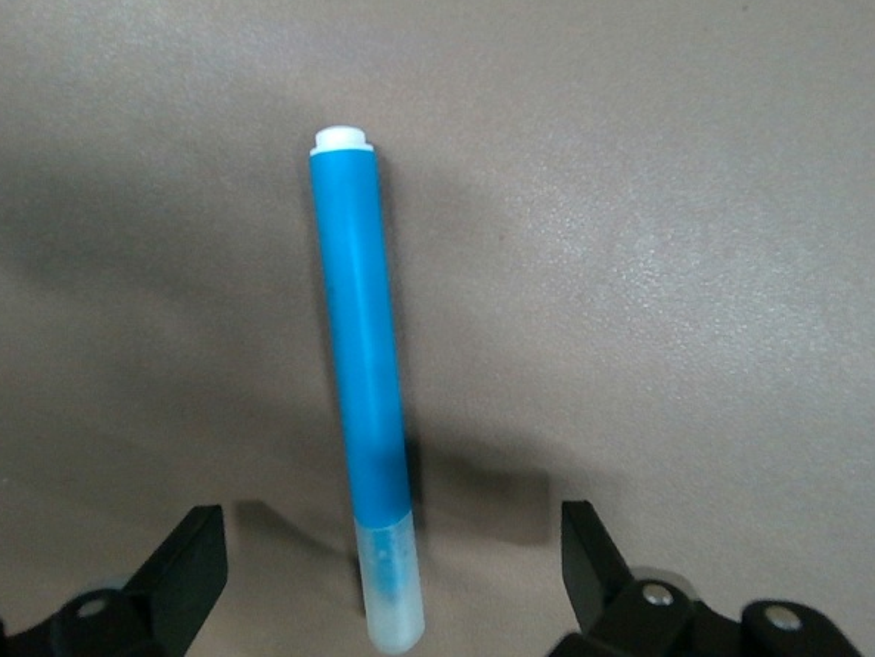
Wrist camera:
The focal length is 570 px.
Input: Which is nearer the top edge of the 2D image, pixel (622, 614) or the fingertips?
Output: the fingertips
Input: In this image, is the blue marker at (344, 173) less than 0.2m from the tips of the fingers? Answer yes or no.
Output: yes
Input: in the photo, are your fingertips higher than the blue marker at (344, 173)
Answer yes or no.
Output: no
